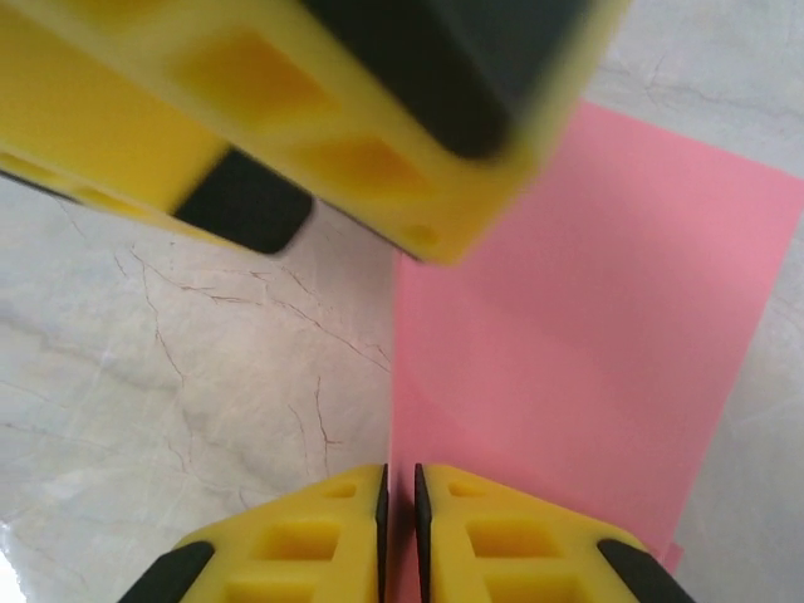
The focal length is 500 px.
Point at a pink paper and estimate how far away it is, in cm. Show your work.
Location: (568, 361)
Edges: (399, 269), (731, 389)
Size in the image = √((731 - 399)² + (389 - 269)²) = 353 px
Actual size ≈ 9.6 cm
Depth = focal length × actual size / size in the image = 500 × 9.6 / 353 = 13.6 cm
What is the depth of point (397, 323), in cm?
13.3
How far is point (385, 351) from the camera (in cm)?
12.9
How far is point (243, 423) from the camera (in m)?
0.118
